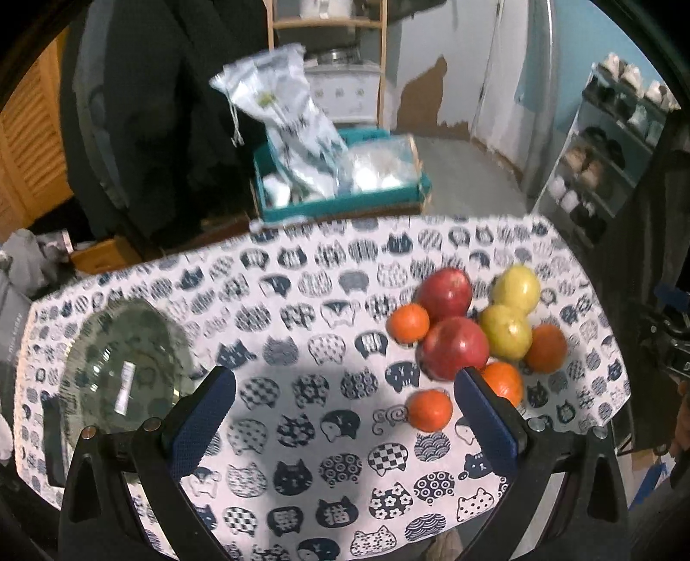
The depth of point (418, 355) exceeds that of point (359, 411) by 4.3 centimeters.
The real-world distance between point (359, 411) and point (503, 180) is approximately 155.1 centimeters.
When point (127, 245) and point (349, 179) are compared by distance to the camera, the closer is point (349, 179).
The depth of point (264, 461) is 20.5 centimeters.
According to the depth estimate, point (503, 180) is 124.0 centimeters from the camera.
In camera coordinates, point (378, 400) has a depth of 26.5 centimeters.
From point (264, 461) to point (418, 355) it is 20.6 centimeters.
